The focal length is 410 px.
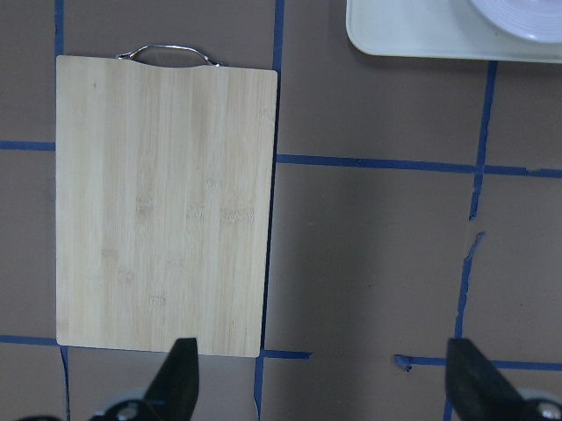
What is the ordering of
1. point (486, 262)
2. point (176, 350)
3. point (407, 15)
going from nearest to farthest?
point (176, 350), point (407, 15), point (486, 262)

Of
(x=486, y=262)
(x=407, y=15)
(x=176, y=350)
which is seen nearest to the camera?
(x=176, y=350)

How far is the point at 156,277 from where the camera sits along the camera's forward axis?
1.559 ft

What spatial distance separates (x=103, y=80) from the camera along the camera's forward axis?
0.449m

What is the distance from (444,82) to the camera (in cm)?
45.3

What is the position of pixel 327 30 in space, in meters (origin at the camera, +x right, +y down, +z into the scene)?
(0.048, -0.200, 0.446)

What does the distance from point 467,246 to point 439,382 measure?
0.174 meters

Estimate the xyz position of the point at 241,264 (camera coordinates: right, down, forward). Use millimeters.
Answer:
(-49, 61, 474)

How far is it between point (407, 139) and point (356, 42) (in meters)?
0.121

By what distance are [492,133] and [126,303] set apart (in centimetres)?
46.4

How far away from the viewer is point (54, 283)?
1.592ft

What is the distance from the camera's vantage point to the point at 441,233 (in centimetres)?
47.5

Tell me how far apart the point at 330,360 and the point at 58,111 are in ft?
1.406

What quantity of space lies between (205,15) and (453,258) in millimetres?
394

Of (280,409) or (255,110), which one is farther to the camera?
(280,409)

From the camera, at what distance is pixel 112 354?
19.59 inches

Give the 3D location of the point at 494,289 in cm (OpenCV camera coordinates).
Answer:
(25.1, 9.2, 48.4)

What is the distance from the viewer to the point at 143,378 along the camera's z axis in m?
0.502

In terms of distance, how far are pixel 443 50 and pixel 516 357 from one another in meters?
0.376

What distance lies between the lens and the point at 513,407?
10.9 cm

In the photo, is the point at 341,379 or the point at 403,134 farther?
the point at 341,379

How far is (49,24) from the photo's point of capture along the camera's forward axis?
445mm

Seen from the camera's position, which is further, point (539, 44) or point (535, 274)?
point (535, 274)
